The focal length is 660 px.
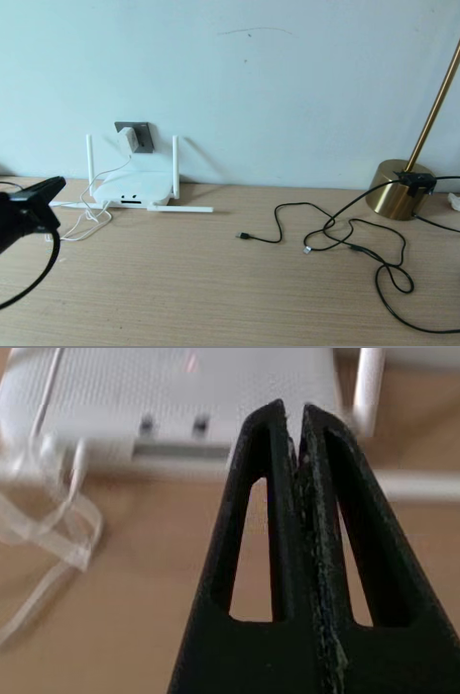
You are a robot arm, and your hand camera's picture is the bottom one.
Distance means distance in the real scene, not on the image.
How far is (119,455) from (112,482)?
2.4 centimetres

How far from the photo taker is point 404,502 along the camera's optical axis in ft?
1.38

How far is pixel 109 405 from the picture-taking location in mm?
390

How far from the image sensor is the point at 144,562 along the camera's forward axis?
37.8 cm

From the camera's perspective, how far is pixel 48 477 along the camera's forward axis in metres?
0.40

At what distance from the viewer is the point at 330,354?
43.9 cm

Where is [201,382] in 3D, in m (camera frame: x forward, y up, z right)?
(0.409, 0.087, -0.017)

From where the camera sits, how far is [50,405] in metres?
0.39

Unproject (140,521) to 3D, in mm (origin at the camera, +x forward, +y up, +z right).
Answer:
(396, 0, -53)

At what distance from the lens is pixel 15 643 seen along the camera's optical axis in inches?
13.52

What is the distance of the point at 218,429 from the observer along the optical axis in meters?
0.38

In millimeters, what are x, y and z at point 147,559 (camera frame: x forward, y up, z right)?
(380, -21, -47)

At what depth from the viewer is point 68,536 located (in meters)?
0.38

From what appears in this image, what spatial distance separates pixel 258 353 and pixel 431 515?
0.501 feet
